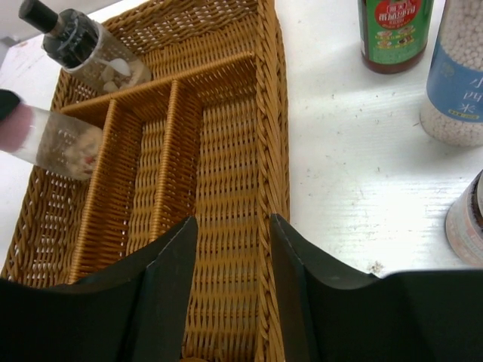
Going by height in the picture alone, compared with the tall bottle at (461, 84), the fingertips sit lower.
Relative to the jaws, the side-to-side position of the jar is 127 millimetres to the right.
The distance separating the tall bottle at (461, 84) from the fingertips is 152 millimetres.
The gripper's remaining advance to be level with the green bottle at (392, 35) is 150 millimetres.
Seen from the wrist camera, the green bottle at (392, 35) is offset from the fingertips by 121 millimetres to the right.
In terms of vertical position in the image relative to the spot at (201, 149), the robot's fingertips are further down.
